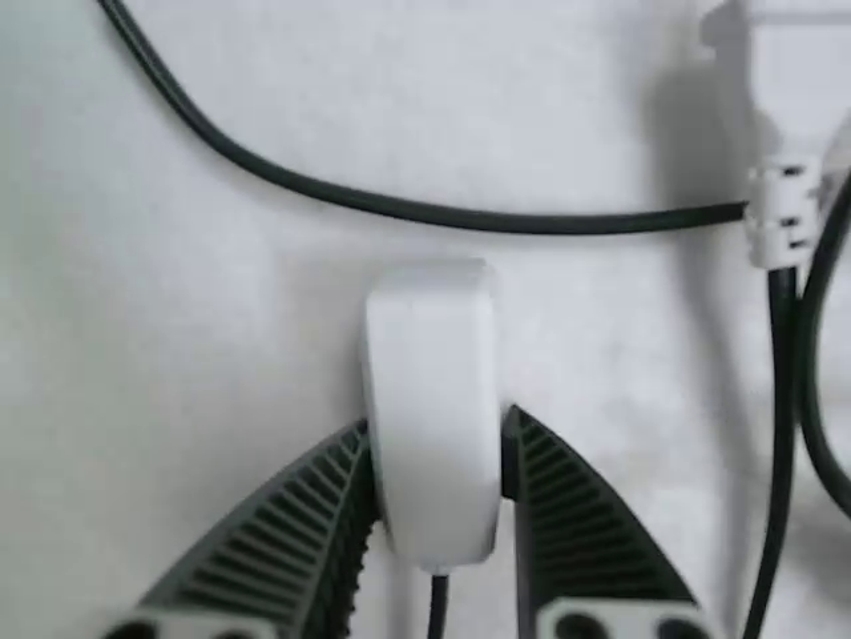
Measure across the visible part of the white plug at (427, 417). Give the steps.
Actual size ≈ 2.2 cm
Edges: (369, 420), (499, 414)
Size in the image = √((499 − 369)² + (420 − 414)²) = 130 px
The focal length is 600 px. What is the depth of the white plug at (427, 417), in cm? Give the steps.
Distance from the camera = focal length × actual size ÷ size in the image = 600 × 2.2 ÷ 130 = 10.2 cm
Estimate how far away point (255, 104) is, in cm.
10.8
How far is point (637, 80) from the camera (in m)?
0.101
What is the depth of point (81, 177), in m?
0.115
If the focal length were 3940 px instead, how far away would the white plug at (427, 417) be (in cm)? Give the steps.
Distance from the camera = focal length × actual size ÷ size in the image = 3940 × 2.2 ÷ 130 = 66.7 cm
